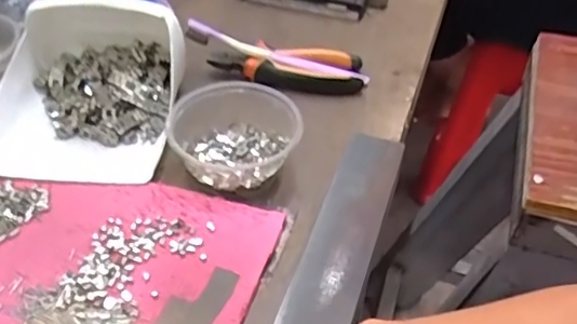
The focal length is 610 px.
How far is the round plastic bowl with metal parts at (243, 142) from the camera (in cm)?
50.7
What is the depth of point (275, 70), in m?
0.590
